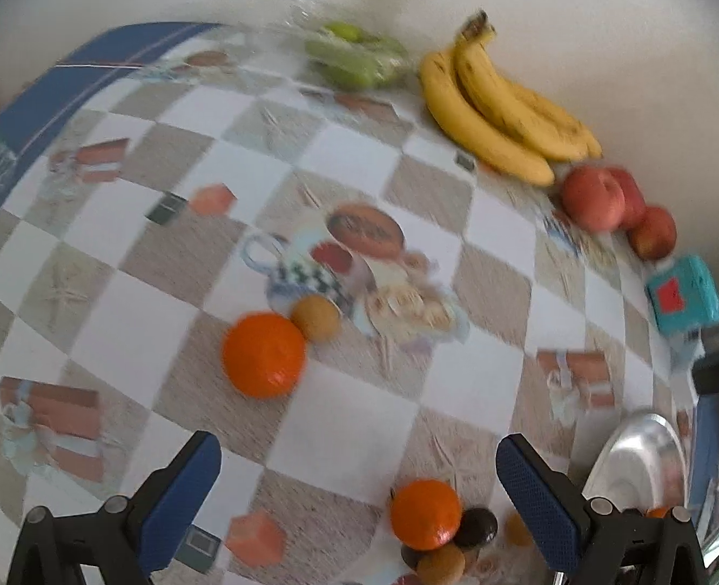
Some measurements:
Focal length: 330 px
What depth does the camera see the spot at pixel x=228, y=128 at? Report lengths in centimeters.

About 22.7 cm from the camera.

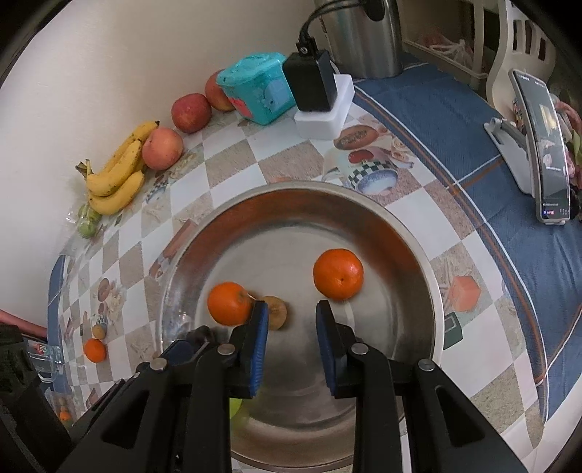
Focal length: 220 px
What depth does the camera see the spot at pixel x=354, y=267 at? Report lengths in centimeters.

About 14.6 cm from the camera.

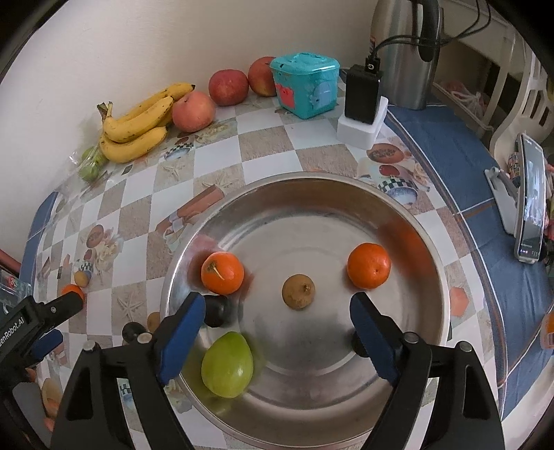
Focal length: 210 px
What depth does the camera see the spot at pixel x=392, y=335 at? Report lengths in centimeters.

About 7.1 cm from the camera.

